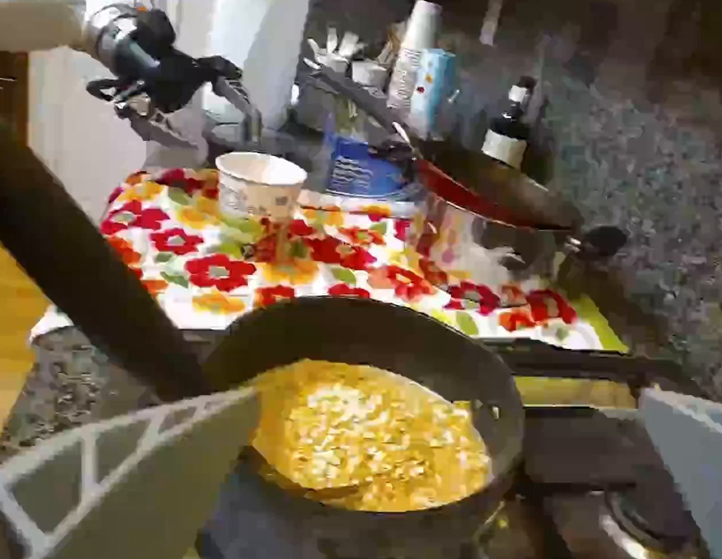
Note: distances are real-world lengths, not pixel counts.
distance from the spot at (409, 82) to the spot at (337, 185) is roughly 517 millimeters
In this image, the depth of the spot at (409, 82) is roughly 1191 millimeters.
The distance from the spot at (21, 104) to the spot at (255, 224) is 2135 millimeters.
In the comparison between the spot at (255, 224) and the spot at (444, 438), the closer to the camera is the spot at (444, 438).
